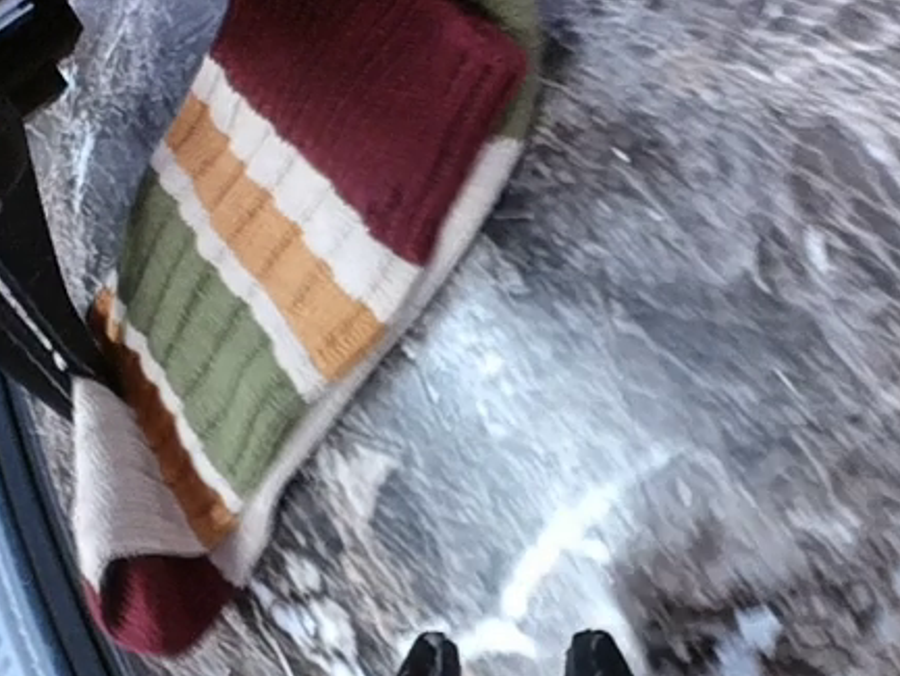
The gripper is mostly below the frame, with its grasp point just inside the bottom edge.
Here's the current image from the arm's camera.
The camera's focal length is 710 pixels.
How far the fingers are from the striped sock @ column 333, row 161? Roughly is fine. 0.09 metres
